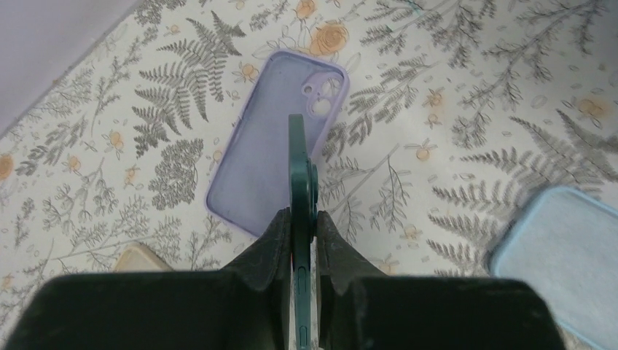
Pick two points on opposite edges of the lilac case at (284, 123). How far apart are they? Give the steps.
Actual size ≈ 15.4 cm
Edges: (239, 227), (313, 58)
Size in pixels = √((313 - 239)² + (227 - 58)²) = 184 px
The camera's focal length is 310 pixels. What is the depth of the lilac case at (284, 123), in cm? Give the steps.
Distance from the camera = focal length · actual size / size in pixels = 310 · 15.4 / 184 = 25.9 cm
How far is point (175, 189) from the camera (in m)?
0.285
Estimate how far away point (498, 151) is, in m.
0.215
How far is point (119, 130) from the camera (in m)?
0.313
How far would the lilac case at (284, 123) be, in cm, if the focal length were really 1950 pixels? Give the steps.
Distance from the camera = focal length · actual size / size in pixels = 1950 · 15.4 / 184 = 163.2 cm
